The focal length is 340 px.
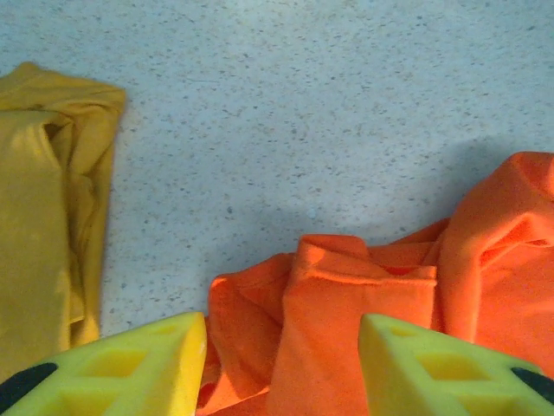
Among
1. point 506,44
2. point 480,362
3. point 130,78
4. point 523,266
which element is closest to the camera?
point 480,362

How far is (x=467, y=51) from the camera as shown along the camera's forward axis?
31.0 cm

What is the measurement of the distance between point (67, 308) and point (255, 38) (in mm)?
262

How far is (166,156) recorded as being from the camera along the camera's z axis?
27.1 cm

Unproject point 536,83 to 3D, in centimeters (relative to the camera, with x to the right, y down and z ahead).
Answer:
(23.7, -11.3, 30.4)

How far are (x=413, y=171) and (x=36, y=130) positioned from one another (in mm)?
282

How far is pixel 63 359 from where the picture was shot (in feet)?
0.22

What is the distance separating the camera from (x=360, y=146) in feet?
0.92

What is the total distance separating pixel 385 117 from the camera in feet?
0.95

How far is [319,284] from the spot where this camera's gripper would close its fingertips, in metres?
0.10

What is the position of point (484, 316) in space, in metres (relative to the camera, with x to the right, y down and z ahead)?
(0.153, 0.080, 0.245)

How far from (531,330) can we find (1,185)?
39.5 cm

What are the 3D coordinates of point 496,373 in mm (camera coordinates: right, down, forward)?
(40, 30, 61)

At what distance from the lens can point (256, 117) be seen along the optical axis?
11.16 inches

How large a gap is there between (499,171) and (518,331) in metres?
0.12

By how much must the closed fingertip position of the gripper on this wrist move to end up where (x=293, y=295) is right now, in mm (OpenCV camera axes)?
(8, 15, 95)

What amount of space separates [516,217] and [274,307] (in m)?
0.16

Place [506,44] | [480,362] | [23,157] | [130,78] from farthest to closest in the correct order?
[506,44]
[130,78]
[23,157]
[480,362]

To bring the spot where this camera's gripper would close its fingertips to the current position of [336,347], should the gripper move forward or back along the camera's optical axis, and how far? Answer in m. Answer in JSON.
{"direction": "forward", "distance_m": 0.084}

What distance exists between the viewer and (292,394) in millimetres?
174

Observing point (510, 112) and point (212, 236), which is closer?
point (212, 236)

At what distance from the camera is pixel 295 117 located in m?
0.28

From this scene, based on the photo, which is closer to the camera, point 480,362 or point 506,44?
point 480,362

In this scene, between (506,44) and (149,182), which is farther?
(506,44)

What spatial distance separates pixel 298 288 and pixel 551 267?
20.4 centimetres

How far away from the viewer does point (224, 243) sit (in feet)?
0.84

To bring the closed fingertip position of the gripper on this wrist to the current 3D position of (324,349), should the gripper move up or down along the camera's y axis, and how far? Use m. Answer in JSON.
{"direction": "down", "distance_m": 0.041}
